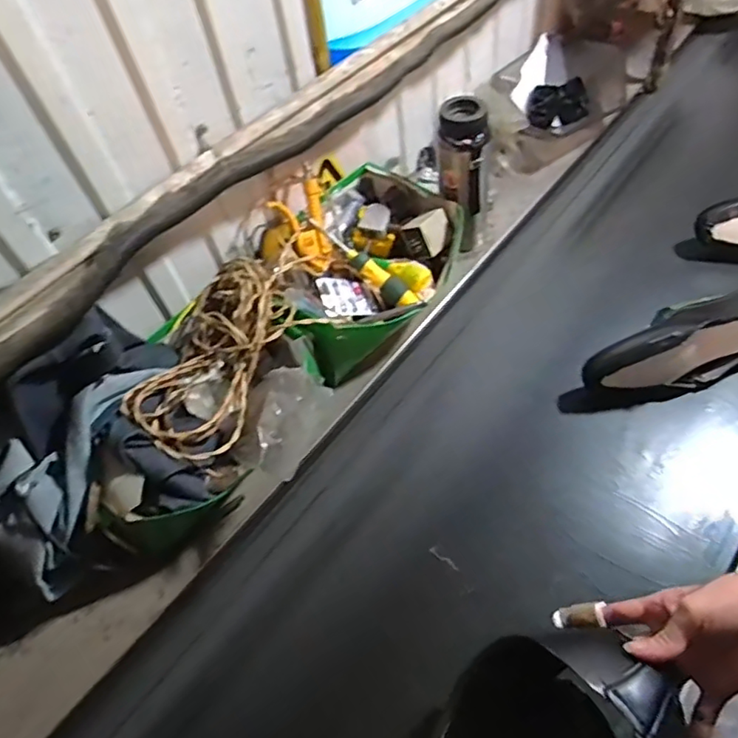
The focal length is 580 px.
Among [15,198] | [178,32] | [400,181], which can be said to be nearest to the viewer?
[15,198]

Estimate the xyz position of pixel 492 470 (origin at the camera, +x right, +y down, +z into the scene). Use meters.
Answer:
(0.170, 0.140, 0.798)

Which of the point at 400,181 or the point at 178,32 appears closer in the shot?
the point at 178,32

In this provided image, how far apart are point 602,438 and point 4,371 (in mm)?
728

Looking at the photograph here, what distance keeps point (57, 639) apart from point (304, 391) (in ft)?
1.392

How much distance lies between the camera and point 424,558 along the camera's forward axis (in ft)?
2.405

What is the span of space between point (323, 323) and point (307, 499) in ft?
0.799

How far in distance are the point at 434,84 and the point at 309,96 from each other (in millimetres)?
386

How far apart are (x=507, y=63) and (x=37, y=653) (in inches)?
51.89

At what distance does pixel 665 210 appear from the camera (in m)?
1.185

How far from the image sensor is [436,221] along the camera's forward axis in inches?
36.78

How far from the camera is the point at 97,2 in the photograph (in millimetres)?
551

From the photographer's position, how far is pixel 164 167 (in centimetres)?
69.5

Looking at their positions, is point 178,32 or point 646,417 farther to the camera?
point 646,417

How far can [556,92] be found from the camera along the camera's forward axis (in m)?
1.204

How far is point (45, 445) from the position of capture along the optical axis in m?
0.680

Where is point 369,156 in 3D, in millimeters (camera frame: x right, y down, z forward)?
(1, -367, 1016)

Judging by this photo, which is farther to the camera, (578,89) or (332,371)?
(578,89)

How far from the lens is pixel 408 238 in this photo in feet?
3.016

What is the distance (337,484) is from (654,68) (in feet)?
3.602

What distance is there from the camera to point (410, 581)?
0.730 metres

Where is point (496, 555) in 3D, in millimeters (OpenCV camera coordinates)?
(160, 234, 726)

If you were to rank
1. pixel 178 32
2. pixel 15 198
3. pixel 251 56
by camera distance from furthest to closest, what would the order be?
pixel 251 56, pixel 178 32, pixel 15 198
